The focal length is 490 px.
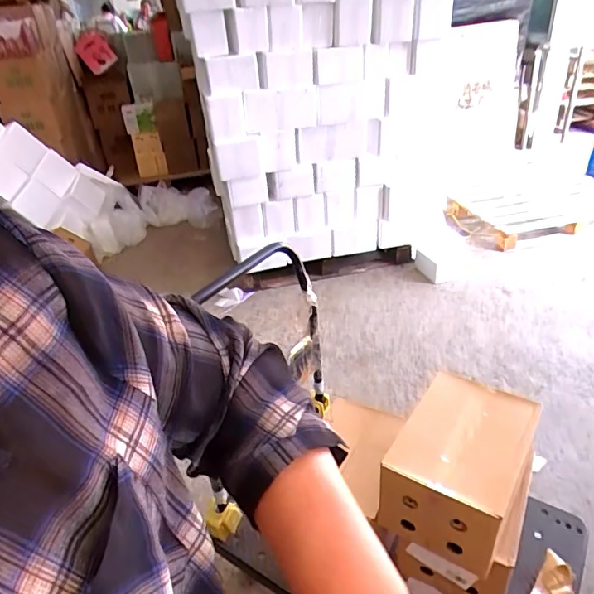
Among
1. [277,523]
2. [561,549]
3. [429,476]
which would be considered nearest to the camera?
[277,523]

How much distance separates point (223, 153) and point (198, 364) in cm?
216.2

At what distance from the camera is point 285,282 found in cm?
277.1

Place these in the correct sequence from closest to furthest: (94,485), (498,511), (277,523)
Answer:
(94,485) < (277,523) < (498,511)

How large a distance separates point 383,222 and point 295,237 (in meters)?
0.509

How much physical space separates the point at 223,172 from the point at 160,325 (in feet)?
7.170

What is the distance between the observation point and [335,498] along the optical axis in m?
0.323

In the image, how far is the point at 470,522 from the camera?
78.9 cm

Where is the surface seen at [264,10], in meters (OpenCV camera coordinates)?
(-0.134, -1.182, 2.051)

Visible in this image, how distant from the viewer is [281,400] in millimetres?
361

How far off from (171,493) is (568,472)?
5.635ft

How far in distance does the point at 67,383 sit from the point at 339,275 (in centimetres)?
252.3

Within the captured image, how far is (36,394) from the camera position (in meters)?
0.224

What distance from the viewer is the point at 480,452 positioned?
853mm

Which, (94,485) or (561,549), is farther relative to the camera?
(561,549)

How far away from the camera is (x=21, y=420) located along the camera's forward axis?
217 mm

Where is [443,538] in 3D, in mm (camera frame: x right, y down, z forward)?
(251, 414, 840)

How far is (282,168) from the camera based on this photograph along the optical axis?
2.407 meters

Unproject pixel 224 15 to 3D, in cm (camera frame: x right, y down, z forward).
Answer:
(-30.8, -118.7, 209.4)

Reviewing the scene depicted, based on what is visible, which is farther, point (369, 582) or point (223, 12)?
point (223, 12)

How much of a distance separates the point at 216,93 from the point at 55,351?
7.301 feet

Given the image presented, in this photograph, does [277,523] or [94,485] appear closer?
[94,485]

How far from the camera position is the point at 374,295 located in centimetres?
260.7
